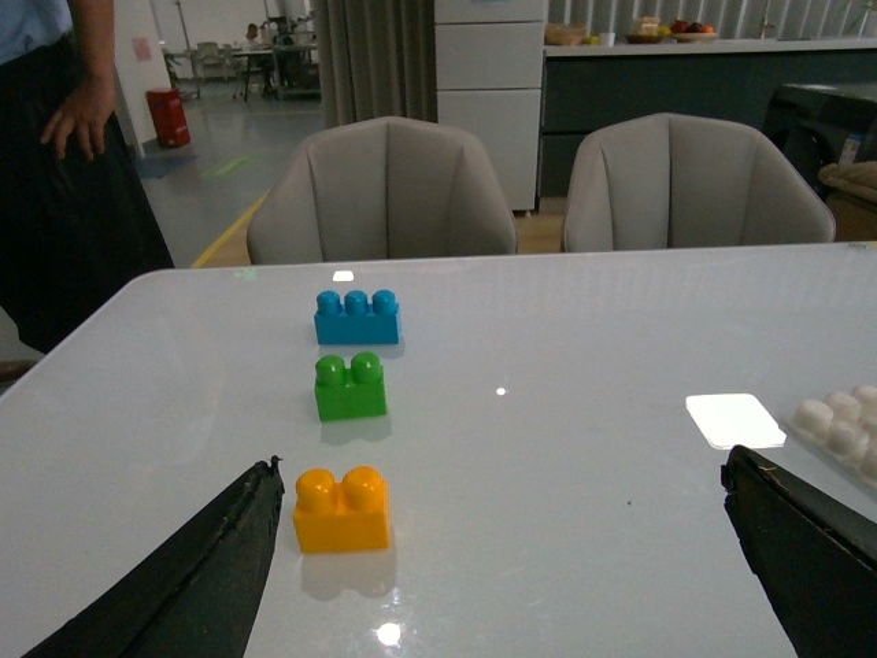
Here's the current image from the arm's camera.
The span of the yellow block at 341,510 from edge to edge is 6.4 centimeters.
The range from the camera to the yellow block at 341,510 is 36.7 centimeters.
